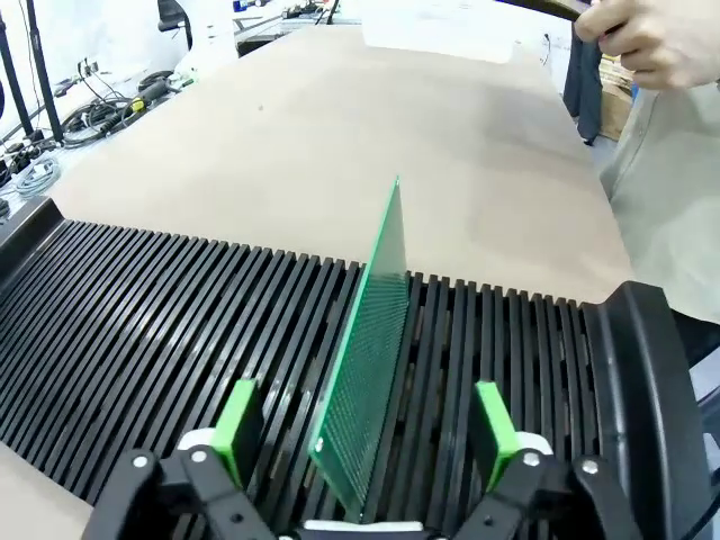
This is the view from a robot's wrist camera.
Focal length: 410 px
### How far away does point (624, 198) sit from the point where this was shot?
Somewhere near 0.402 metres.

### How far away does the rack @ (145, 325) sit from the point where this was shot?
Somewhere near 0.203 metres.

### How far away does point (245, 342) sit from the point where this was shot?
Somewhere near 0.198 metres.

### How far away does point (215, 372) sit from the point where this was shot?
Somewhere near 0.186 metres.

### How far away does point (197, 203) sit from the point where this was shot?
Somewhere near 0.323 metres.

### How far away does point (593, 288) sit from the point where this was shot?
Somewhere near 0.256 metres.

